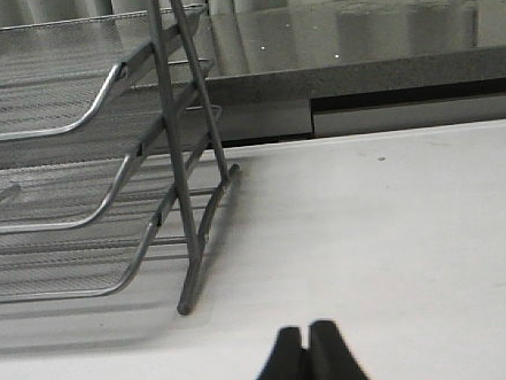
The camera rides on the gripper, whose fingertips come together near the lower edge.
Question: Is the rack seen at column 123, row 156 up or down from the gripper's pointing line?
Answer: down

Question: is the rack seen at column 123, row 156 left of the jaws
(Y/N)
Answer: Y

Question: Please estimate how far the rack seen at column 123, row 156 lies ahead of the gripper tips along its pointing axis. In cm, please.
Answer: 29.7

